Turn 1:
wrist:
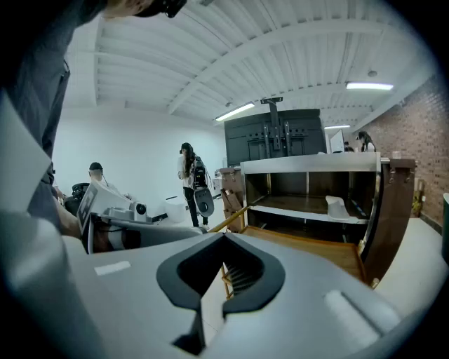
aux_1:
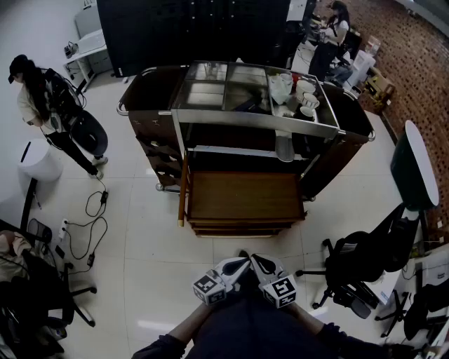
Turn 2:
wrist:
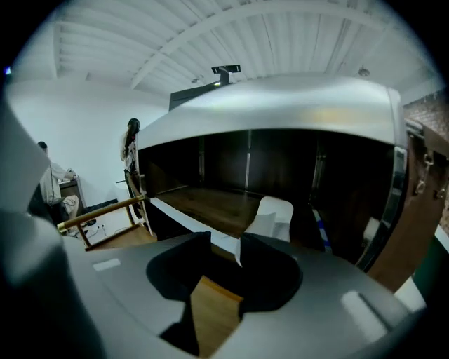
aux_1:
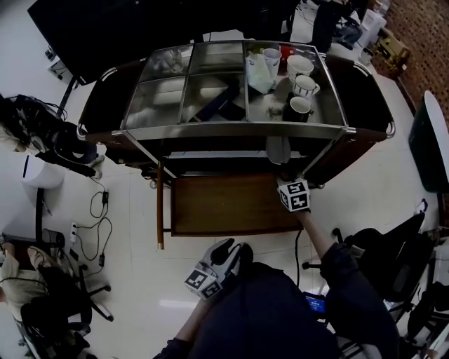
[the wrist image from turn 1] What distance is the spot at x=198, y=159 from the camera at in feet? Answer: Approx. 5.1 feet.
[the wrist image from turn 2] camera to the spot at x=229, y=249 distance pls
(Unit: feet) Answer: Approx. 0.7 feet.
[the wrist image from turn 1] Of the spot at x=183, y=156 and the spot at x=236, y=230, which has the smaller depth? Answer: The spot at x=236, y=230.
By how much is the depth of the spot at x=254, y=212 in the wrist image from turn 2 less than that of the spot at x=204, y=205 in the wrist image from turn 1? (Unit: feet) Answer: 3.8 feet.
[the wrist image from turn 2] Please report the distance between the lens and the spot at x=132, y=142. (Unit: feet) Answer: Approx. 3.4 feet.
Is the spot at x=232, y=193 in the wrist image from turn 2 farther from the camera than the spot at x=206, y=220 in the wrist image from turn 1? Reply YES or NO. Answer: NO.
